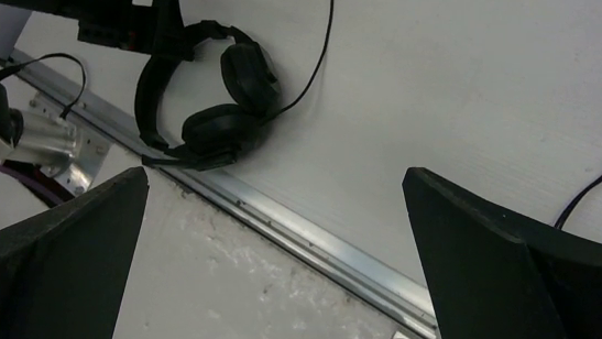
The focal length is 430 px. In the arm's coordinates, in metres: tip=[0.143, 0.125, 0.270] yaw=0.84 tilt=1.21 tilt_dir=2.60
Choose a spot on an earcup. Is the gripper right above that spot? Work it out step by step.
Earcup: pixel (250, 80)
Spot straight below the gripper: (413, 221)
Gap right in the image ≈ -0.135 m
Gap up in the image ≈ 0.137 m
Image right, in the arm's axes = (cos(yaw), sin(yaw)) = (cos(0.84), sin(0.84)) = (0.667, 0.745)
Image up, in the arm's axes = (-sin(yaw), cos(yaw)) = (-0.745, 0.667)
Move = gap right * image right + gap up * image up = -0.135 * (0.667, 0.745) + 0.137 * (-0.745, 0.667) = (-0.192, -0.009) m
Goal = tip + move = (0.143, 0.125) + (-0.192, -0.009) = (-0.049, 0.116) m
Length of the move = sqrt((-0.192)^2 + (-0.009)^2) = 0.192 m
Lined up (within 0.02 m)? 0.192 >= 0.02, so no
